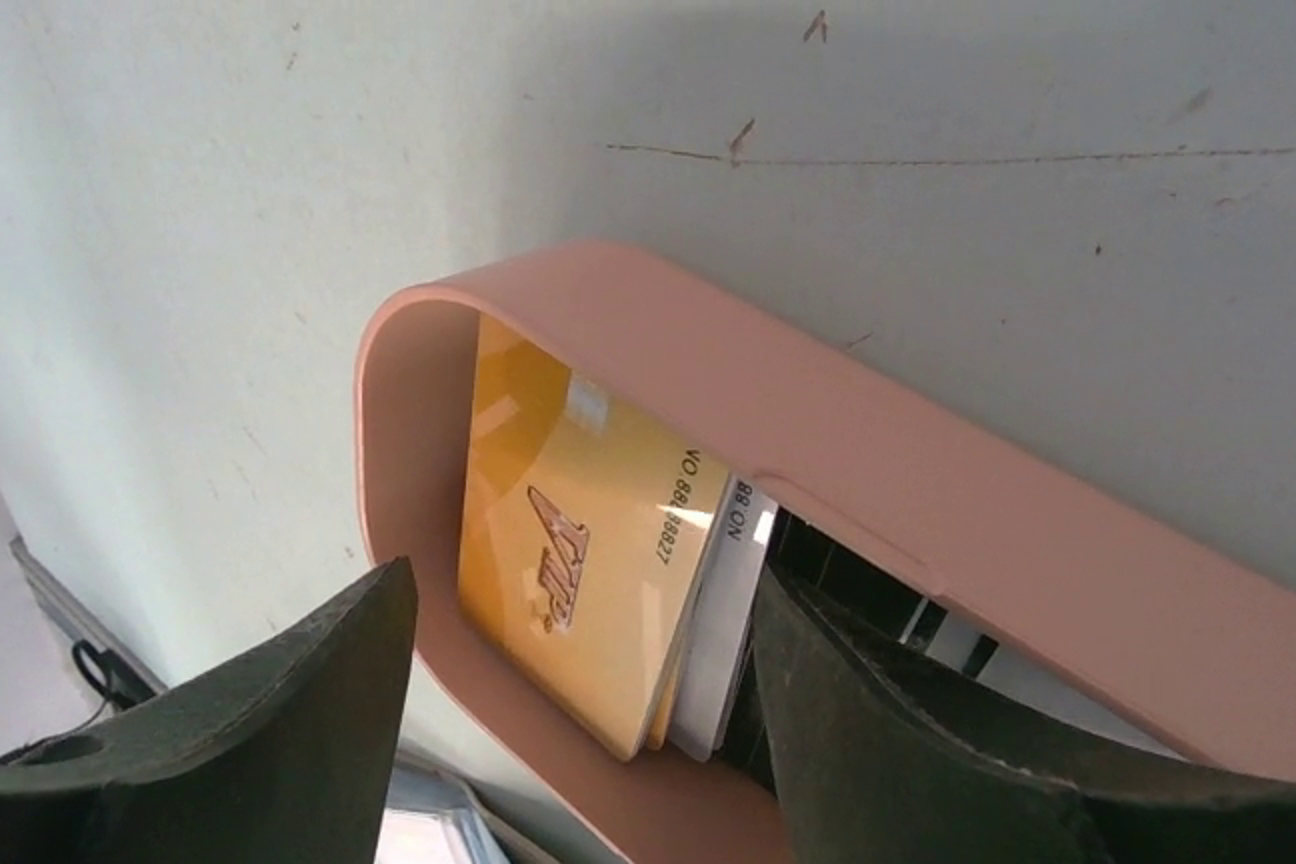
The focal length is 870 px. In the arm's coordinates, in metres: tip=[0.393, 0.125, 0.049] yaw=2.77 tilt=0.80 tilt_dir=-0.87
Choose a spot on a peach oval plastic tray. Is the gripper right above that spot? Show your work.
Peach oval plastic tray: pixel (1265, 685)
Spot straight below the gripper: (610, 559)
Gap right in the image ≈ 0.089 m
Gap up in the image ≈ 0.027 m, after correcting for the viewing angle (in raw pixels, the point is below the landing spot)
Image right, in the arm's axes = (cos(yaw), sin(yaw)) = (cos(2.77), sin(2.77)) = (-0.932, 0.363)
Image up, in the arm's axes = (-sin(yaw), cos(yaw)) = (-0.363, -0.932)
Move = gap right * image right + gap up * image up = 0.089 * (-0.932, 0.363) + 0.027 * (-0.363, -0.932) = (-0.093, 0.007) m
New position = tip + move = (0.393, 0.125) + (-0.093, 0.007) = (0.300, 0.132) m
Distance to move = sqrt((-0.093)^2 + 0.007^2) = 0.093 m
Lined up (within 0.02 m)? 0.093 >= 0.02, so no
